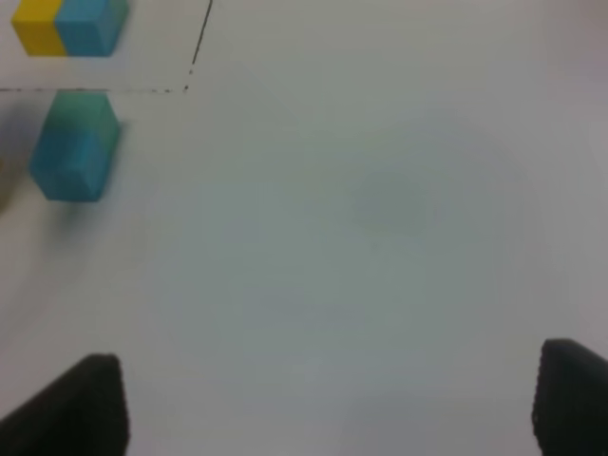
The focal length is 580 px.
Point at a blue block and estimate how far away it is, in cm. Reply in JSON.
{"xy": [89, 24], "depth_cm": 51.1}
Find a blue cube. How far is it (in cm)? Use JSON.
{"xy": [72, 154], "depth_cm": 42.3}
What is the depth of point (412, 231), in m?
0.42
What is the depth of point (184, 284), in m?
0.40
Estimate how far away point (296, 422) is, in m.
0.34
